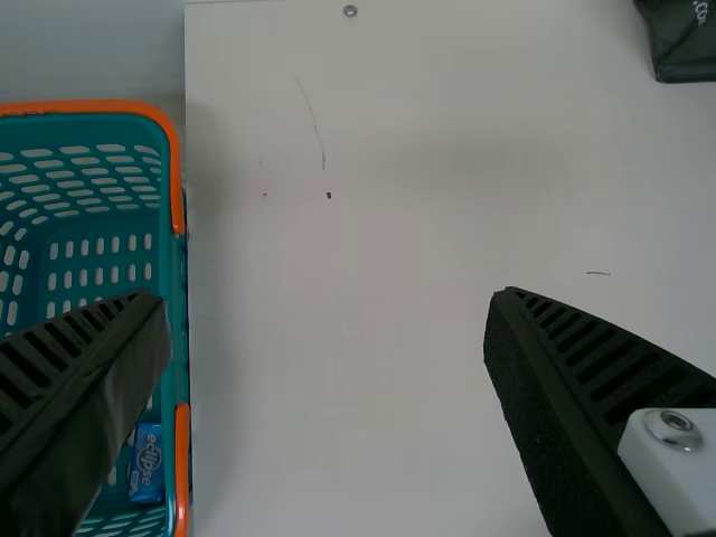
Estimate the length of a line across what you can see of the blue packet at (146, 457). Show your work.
Real span ≈ 7.7 cm
Endpoints: (146, 422), (146, 502)
Apparent span = 502 - 422 = 80 px
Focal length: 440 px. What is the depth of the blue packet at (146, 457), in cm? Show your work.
Distance from the camera = focal length × real span / apparent span = 440 × 7.7 / 80 = 42.4 cm
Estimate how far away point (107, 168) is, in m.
0.433
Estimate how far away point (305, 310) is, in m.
0.374
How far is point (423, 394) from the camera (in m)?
0.360
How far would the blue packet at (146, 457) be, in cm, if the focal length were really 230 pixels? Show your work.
Distance from the camera = focal length × real span / apparent span = 230 × 7.7 / 80 = 22.1 cm
